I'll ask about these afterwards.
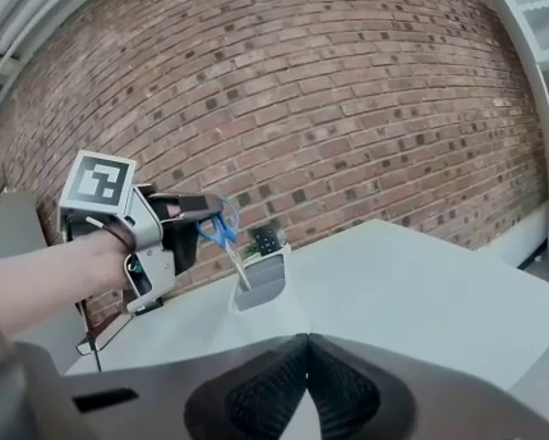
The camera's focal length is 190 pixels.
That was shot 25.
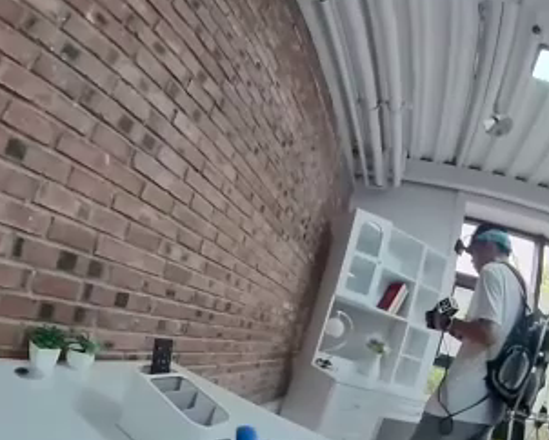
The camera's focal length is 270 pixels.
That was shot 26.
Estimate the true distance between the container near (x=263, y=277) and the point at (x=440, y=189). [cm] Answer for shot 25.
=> They're about 84.3 centimetres apart.
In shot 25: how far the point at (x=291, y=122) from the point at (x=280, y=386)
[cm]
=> approx 71.2 centimetres
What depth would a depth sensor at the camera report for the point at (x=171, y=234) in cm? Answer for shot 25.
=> 24.7 centimetres.
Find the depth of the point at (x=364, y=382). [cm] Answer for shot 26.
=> 158.0 centimetres or so.
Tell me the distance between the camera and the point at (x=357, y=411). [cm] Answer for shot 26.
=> 135.9 centimetres, roughly.
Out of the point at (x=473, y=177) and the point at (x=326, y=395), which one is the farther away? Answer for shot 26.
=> The point at (x=473, y=177) is more distant.
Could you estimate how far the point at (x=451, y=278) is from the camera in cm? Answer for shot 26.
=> It's about 231.3 centimetres away.
